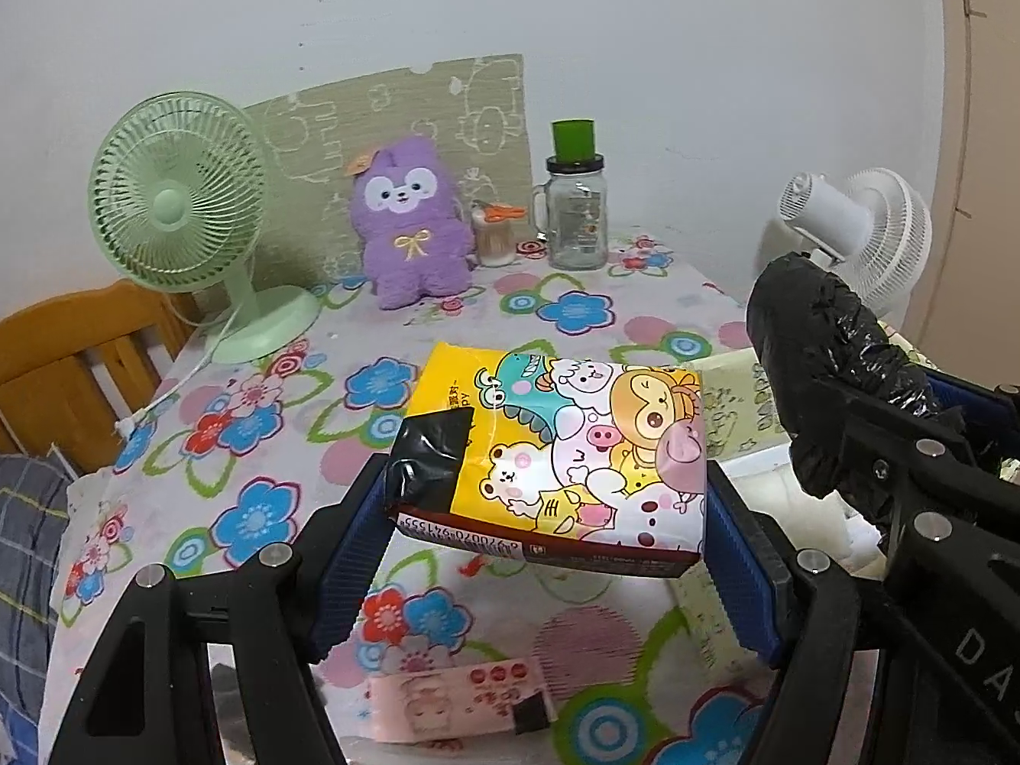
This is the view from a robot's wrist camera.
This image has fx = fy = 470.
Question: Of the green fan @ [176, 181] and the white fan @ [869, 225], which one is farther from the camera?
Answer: white fan

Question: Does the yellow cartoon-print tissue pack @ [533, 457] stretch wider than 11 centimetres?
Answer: no

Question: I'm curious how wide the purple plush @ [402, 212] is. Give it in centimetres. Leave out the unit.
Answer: 12.1

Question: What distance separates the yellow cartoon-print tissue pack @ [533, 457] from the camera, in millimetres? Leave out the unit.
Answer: 105

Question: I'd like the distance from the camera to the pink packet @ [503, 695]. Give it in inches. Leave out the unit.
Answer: 7.3

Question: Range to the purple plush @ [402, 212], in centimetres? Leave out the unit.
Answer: 53.5

